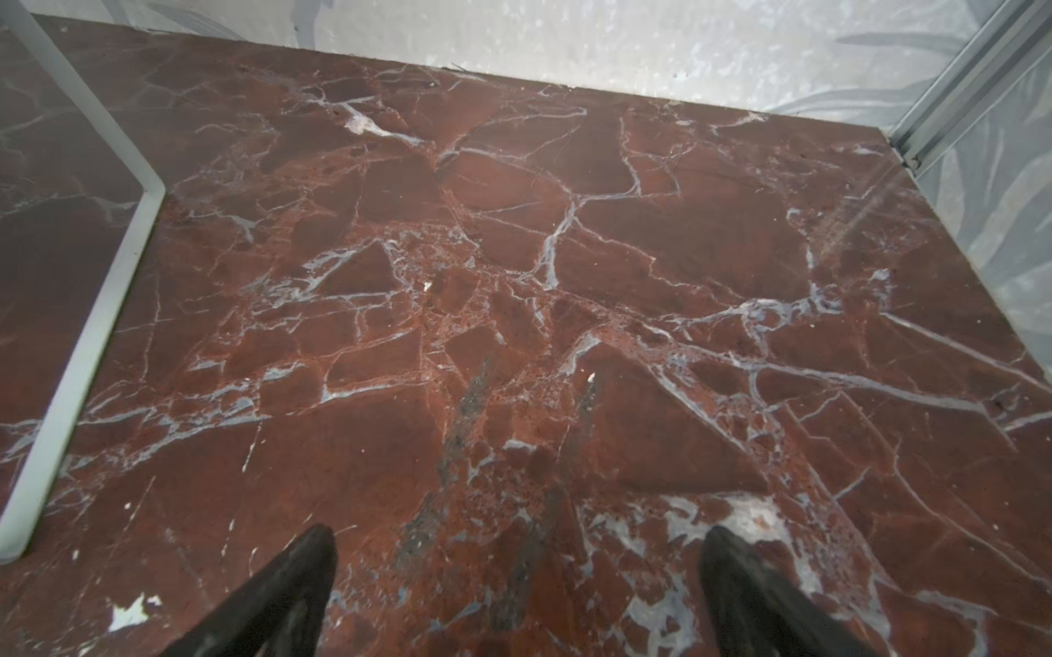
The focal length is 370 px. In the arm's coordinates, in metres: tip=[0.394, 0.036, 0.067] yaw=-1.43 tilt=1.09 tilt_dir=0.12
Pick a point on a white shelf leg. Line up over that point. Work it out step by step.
White shelf leg: pixel (96, 318)
Where the gripper would land: (503, 565)
Gap right in the image ≈ -0.207 m
Gap up in the image ≈ 0.101 m
Image right, in the arm's axes = (cos(yaw), sin(yaw)) = (cos(-1.43), sin(-1.43)) = (0.140, -0.990)
Image up, in the arm's axes = (-sin(yaw), cos(yaw)) = (0.990, 0.140)
Move = gap right * image right + gap up * image up = -0.207 * (0.140, -0.990) + 0.101 * (0.990, 0.140) = (0.071, 0.219) m
Goal = tip + move = (0.394, 0.036) + (0.071, 0.219) = (0.465, 0.255) m
Distance to move = sqrt(0.071^2 + 0.219^2) = 0.230 m
Lined up before the move (within 0.02 m)? 0.230 >= 0.02, so no
